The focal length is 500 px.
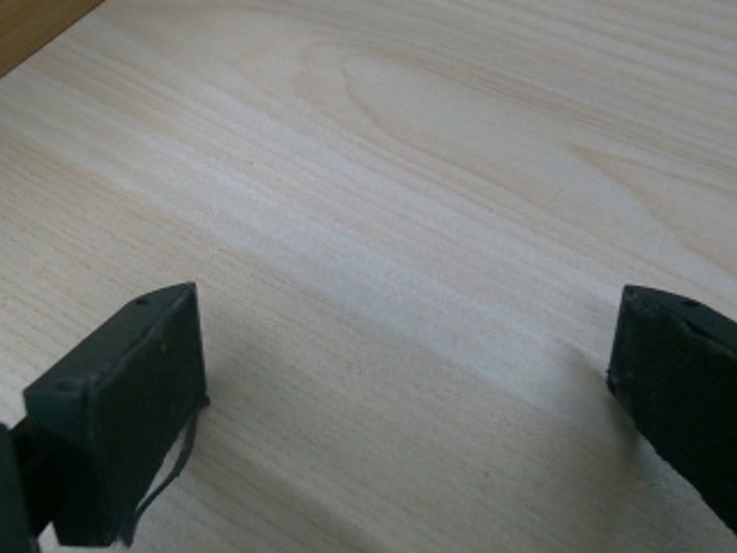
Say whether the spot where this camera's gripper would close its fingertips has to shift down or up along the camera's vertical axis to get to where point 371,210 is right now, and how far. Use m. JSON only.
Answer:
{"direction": "up", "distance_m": 0.023}

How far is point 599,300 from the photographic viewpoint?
0.112 metres

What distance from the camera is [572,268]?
0.116 m

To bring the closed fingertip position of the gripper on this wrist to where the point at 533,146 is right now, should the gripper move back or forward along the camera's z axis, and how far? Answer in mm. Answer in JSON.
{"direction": "forward", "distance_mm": 21}

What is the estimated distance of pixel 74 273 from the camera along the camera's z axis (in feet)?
0.385

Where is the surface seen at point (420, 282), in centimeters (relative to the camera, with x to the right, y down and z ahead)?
(1.2, 0.1, 11.5)

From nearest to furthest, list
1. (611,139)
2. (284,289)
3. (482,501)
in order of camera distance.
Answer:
(482,501), (284,289), (611,139)

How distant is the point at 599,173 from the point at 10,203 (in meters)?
0.153

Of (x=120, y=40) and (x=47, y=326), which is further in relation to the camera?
(x=120, y=40)

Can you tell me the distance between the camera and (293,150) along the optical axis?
13.4 cm

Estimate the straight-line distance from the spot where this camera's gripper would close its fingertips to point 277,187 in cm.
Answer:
4.5

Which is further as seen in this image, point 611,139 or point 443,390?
point 611,139

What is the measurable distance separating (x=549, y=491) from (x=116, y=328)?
80 mm

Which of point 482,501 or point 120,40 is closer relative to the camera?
point 482,501

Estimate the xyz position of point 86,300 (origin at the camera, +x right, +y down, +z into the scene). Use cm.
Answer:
(-6.4, 0.6, 11.3)

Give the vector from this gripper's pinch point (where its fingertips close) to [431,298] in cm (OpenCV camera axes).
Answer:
(0.7, -0.2, 0.0)

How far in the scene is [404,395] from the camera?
10.2 centimetres

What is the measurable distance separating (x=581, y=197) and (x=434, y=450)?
7.3 cm

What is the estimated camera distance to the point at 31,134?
139 mm

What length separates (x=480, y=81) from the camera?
0.146m

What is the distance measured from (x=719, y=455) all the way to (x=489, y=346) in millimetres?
48

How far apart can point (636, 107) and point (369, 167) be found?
0.077 meters

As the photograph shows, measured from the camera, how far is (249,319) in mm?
111

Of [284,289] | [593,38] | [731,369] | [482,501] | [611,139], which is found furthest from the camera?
[593,38]

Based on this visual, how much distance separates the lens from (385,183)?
12.8cm

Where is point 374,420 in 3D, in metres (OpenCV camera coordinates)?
(0.001, 0.029, 0.100)

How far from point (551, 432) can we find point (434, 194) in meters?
0.061
